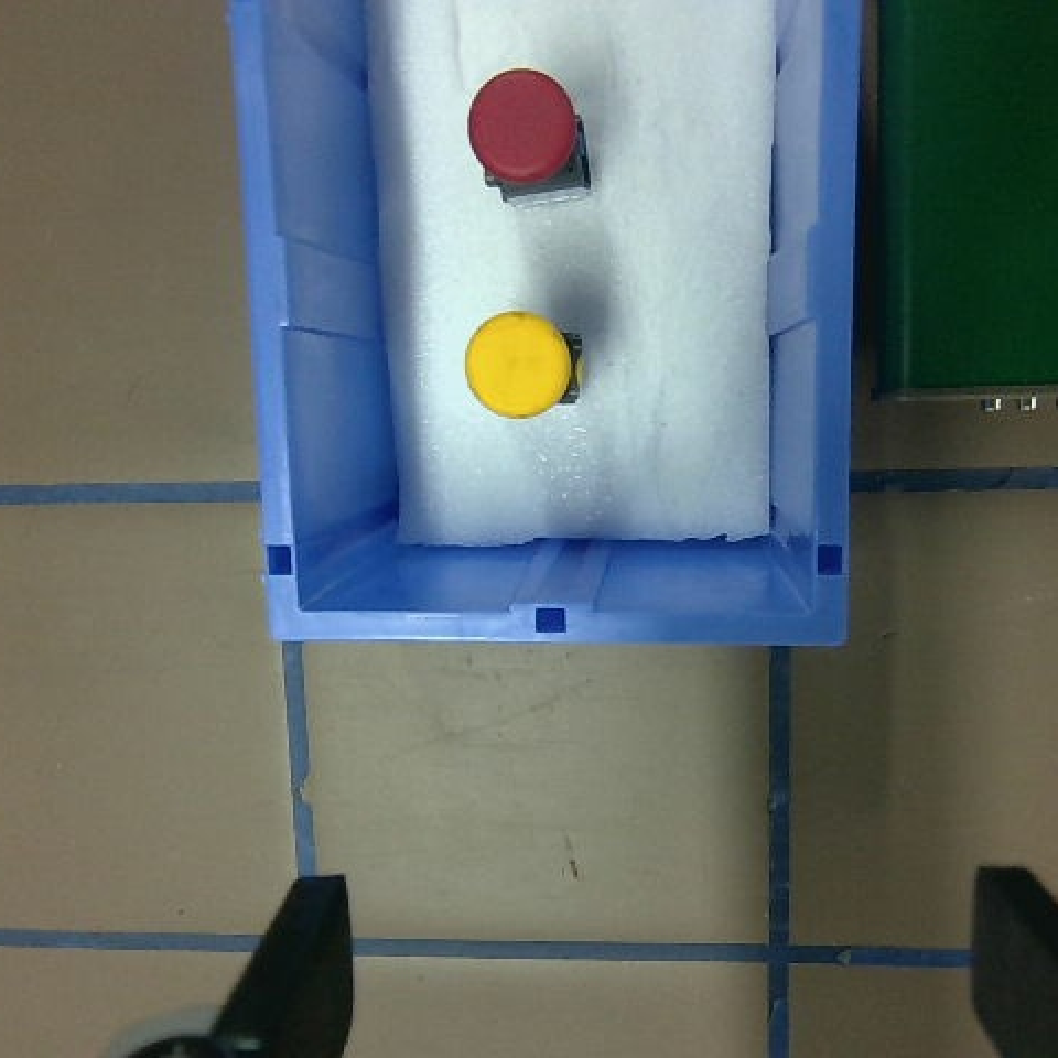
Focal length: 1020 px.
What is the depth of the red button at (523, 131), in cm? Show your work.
True span ≈ 3.8 cm
Edge pixels: (523, 69), (523, 181)
Apparent span = 181 - 69 = 112 px
Distance from the camera = focal length · true span / apparent span = 1020 · 3.8 / 112 = 34.6 cm
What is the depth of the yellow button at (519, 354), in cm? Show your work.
True span ≈ 3.8 cm
Edge pixels: (519, 311), (519, 417)
Apparent span = 417 - 311 = 106 px
Distance from the camera = focal length · true span / apparent span = 1020 · 3.8 / 106 = 36.6 cm
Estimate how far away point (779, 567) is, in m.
0.41
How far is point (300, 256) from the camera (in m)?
0.36
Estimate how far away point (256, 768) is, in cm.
51.6
